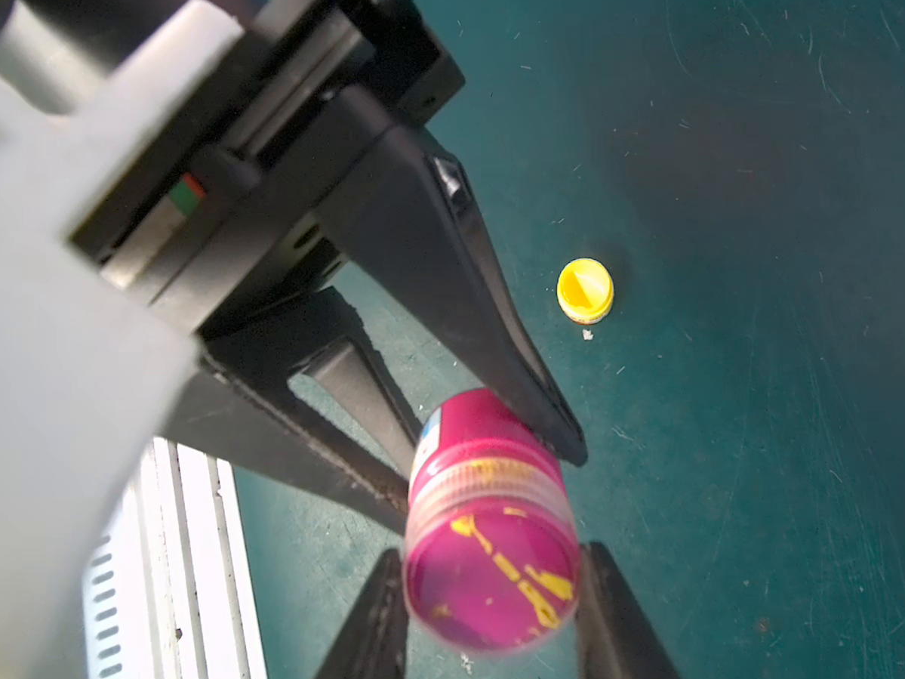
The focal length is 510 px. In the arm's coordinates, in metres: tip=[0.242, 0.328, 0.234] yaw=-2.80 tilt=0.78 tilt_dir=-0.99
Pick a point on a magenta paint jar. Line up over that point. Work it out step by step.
Magenta paint jar: pixel (493, 550)
Going straight down, the gripper lands at: (485, 582)
Offset right in the picture: about 0.003 m
Offset up in the picture: about 0.006 m
Picture right, in the arm's axes = (cos(yaw), sin(yaw)) = (cos(-2.80), sin(-2.80)) = (-0.942, -0.335)
Picture up, in the arm's axes = (-sin(yaw), cos(yaw)) = (0.335, -0.942)
Move = offset right * picture right + offset up * picture up = 0.003 * (-0.942, -0.335) + 0.006 * (0.335, -0.942) = (-0.001, -0.007) m
New position = tip + move = (0.242, 0.328) + (-0.001, -0.007) = (0.241, 0.321) m
Distance to move = sqrt((-0.001)^2 + (-0.007)^2) = 0.007 m
Lined up to begin with (within 0.02 m)? 0.007 < 0.02, so yes
